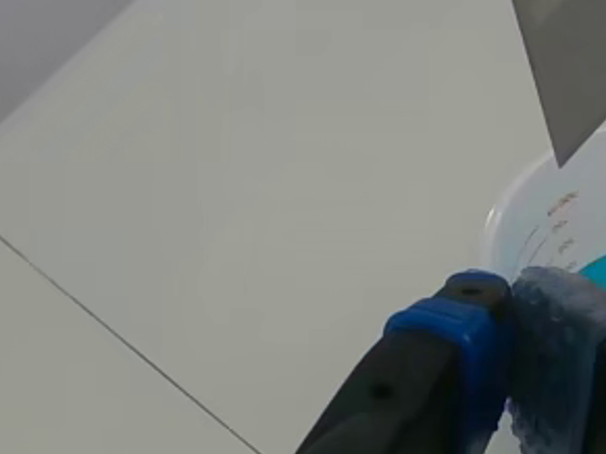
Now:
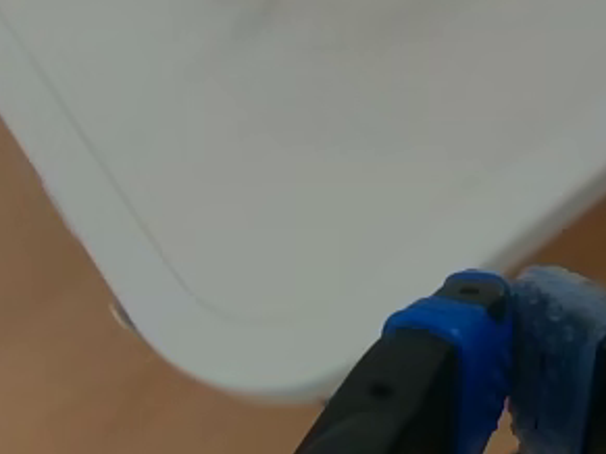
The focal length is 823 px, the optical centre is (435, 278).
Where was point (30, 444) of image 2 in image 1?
out of view
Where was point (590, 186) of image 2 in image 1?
out of view
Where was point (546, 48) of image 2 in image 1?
out of view
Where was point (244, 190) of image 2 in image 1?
out of view
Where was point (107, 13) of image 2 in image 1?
out of view
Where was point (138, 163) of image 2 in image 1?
out of view
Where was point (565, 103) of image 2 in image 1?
out of view
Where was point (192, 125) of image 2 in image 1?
out of view
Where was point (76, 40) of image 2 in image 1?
out of view
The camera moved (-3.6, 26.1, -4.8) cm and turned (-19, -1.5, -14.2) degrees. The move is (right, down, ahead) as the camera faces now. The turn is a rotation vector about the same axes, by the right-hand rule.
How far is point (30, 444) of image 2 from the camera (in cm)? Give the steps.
Match in image 1: out of view, so can't triangulate
Estimated depth ≈ 50.9 cm
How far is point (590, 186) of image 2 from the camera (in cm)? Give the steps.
Match in image 1: out of view, so can't triangulate
Estimated depth ≈ 26.9 cm
